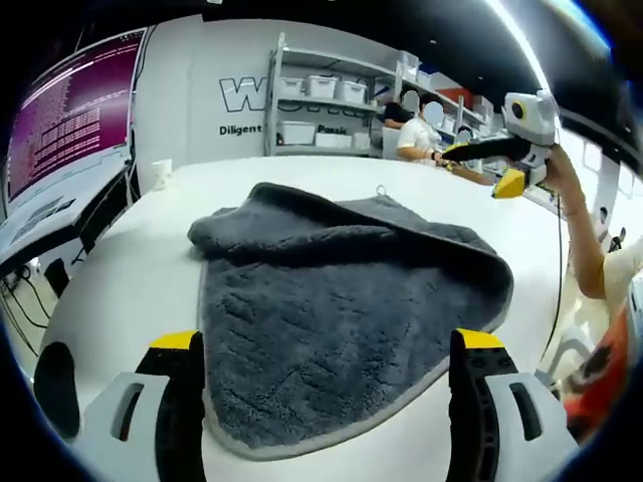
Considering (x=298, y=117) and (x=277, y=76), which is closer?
(x=277, y=76)

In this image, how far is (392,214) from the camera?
13.99 inches

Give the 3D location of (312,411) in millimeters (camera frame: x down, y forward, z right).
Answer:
(101, 96, -8)

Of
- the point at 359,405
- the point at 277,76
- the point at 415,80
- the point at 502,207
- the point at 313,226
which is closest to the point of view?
the point at 359,405

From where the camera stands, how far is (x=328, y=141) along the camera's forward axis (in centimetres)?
232.0

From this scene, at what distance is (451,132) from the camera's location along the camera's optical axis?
2.689m

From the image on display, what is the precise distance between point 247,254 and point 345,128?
3023 millimetres

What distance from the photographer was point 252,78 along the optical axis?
1928 millimetres

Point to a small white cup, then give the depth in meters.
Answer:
(161,173), 0.456 meters

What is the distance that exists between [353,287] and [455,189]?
0.786 metres

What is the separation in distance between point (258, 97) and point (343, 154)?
4.414 feet

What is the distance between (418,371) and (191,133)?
2.796 metres

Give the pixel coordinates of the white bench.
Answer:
(131,271)

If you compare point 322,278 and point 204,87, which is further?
point 204,87

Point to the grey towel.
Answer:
[342, 311]

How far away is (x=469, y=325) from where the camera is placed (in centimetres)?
15.6

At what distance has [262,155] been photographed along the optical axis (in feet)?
8.113

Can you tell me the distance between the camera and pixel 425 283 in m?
0.210

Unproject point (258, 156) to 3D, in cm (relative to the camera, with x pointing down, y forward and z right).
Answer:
(-107.5, 246.3, -85.5)

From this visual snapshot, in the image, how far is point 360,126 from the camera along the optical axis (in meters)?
2.811
